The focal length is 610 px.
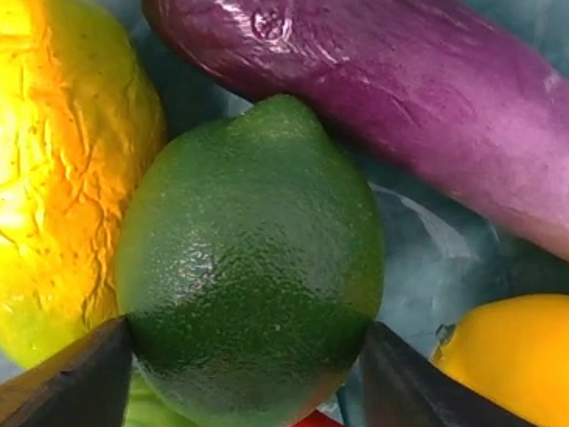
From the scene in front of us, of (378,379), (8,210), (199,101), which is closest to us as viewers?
(378,379)

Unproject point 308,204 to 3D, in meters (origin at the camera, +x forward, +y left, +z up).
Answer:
(0.127, -0.005, 0.002)

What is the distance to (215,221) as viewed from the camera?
125 millimetres

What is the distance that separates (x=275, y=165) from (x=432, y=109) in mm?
36

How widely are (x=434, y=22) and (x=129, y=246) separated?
0.082 metres

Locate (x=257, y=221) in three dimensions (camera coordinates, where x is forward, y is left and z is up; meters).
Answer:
(0.124, 0.006, -0.002)

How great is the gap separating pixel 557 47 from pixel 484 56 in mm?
42

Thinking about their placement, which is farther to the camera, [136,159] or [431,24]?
[136,159]

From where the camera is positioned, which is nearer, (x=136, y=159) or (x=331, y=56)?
(x=331, y=56)

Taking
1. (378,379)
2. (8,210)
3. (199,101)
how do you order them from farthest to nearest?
(199,101), (8,210), (378,379)

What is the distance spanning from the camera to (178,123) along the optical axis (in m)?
0.195

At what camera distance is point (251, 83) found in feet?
0.465

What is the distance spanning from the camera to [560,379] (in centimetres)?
13.6

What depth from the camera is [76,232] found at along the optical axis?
150 millimetres

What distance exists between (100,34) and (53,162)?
1.31 inches

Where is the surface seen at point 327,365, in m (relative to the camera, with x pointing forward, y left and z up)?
(0.132, -0.009, -0.033)

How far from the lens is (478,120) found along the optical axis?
5.29 inches

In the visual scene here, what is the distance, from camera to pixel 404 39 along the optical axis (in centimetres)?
13.2

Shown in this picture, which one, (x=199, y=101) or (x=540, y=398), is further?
(x=199, y=101)

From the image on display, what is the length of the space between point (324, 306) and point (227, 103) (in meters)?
0.086

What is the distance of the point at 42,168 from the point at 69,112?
14 millimetres

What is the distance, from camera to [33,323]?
0.163 meters

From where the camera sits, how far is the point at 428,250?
0.615 feet
